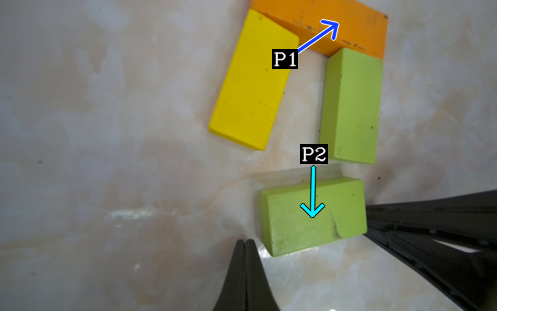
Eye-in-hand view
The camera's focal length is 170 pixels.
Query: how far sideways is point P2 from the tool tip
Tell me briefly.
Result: 3.5 cm to the right to line up with point P2.
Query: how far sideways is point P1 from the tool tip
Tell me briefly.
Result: My estimate is 5.1 cm to the right.
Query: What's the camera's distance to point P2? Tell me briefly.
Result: The camera is 9.3 cm from point P2.
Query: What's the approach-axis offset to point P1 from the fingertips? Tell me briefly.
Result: Still 5.6 cm.
